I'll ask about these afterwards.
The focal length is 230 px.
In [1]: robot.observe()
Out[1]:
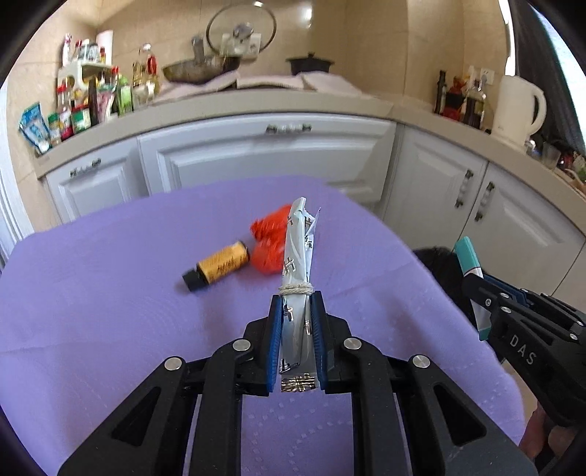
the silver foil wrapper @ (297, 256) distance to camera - 127 mm.
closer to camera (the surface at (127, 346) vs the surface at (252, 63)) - The surface at (127, 346).
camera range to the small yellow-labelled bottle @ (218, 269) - 204 mm.
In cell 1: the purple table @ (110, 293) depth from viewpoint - 182 mm.
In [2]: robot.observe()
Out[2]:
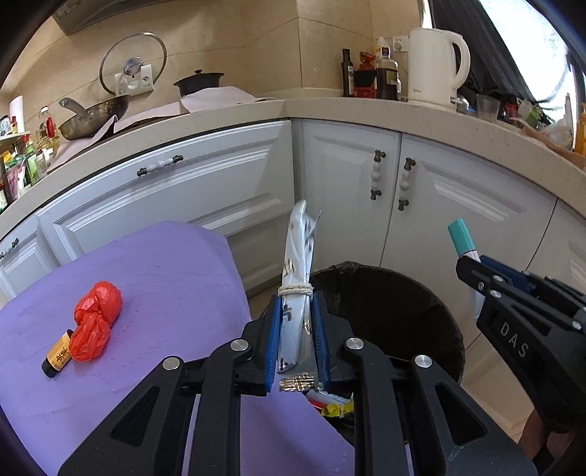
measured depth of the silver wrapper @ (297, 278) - 123 mm.
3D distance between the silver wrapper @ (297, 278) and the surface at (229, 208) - 552 mm.
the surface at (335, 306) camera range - 358 mm.
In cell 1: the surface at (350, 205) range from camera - 343 mm.
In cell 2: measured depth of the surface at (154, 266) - 245 mm.
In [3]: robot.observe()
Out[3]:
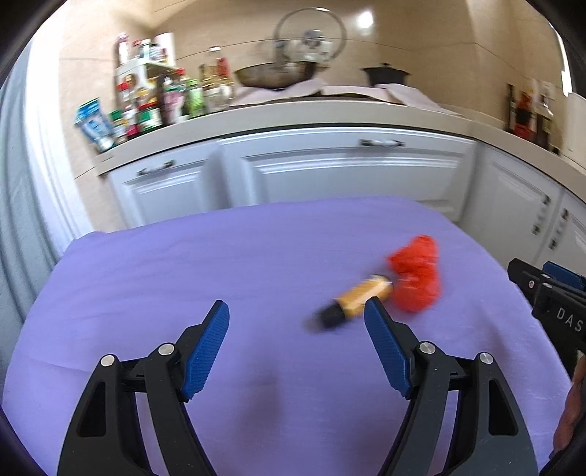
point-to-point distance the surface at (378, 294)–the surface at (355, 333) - 40 mm.
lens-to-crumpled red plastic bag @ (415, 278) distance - 180 mm.
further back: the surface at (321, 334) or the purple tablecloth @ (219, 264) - The purple tablecloth @ (219, 264).
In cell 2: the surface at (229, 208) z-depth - 624 mm.
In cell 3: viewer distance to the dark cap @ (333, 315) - 176 mm.
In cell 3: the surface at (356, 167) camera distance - 529 mm.
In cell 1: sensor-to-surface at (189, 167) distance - 502 mm.
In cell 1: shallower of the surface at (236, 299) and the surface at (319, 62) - The surface at (236, 299).
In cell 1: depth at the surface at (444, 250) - 384 mm.
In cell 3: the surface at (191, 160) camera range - 508 mm.
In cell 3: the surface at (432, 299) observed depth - 164 mm.
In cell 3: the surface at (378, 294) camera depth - 188 mm.
